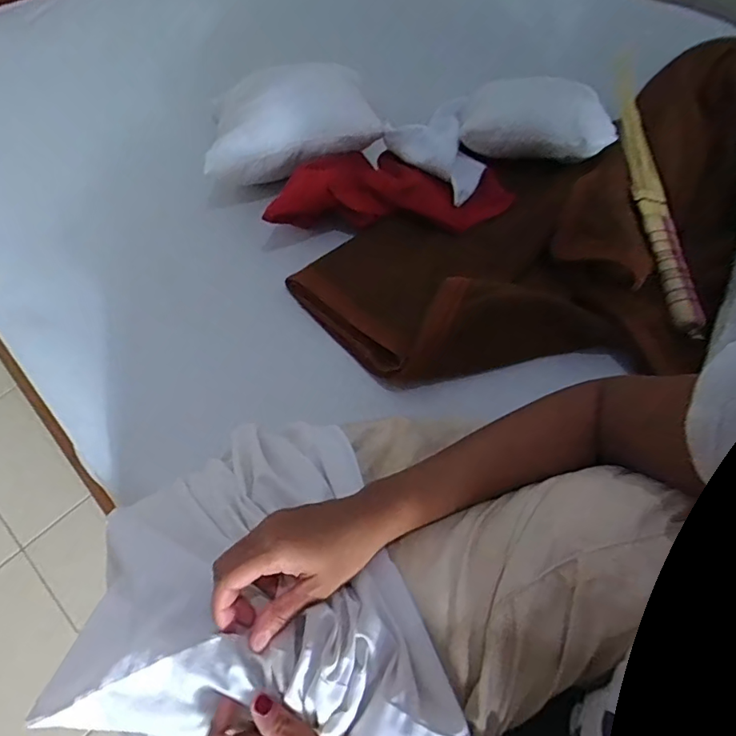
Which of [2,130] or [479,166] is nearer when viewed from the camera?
[479,166]

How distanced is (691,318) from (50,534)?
1.323 meters

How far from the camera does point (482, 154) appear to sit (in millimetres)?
848

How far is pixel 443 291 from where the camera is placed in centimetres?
66.4

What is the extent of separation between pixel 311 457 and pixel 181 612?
0.157m

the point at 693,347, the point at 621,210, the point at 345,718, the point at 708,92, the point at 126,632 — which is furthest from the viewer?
the point at 708,92

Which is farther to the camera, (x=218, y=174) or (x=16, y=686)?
(x=16, y=686)

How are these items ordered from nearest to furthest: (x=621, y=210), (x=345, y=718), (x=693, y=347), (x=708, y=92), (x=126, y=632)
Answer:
(x=345, y=718) < (x=126, y=632) < (x=693, y=347) < (x=621, y=210) < (x=708, y=92)

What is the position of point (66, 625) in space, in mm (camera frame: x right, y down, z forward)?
(-632, 539, 1093)

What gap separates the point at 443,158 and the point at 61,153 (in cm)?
70.3

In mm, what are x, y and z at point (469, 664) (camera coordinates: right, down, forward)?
(66, 193, 340)

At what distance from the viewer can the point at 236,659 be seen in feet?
1.082

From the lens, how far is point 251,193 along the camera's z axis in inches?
35.30

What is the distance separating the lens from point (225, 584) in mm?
336

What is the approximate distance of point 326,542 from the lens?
350 millimetres

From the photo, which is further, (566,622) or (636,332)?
(636,332)

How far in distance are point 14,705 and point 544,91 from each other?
1.503m

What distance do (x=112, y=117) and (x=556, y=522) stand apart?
39.75 inches

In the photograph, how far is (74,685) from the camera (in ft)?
1.122

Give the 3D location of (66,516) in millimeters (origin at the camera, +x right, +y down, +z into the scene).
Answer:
(-686, 338, 1187)

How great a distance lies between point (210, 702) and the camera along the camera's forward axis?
33.5 cm

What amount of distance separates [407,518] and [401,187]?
579mm

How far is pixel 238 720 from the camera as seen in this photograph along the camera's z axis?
0.339 meters
